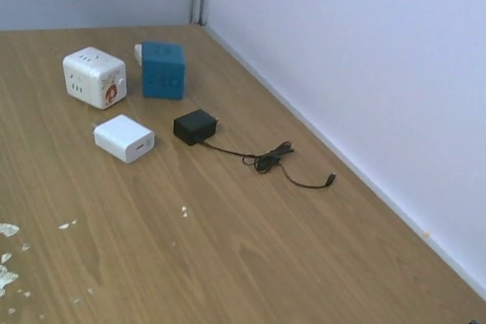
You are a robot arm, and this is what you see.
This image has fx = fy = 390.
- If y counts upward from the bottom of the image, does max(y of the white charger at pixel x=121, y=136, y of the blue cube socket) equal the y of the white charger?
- no
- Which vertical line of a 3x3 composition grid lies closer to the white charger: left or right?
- left
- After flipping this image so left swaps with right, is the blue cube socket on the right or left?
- right
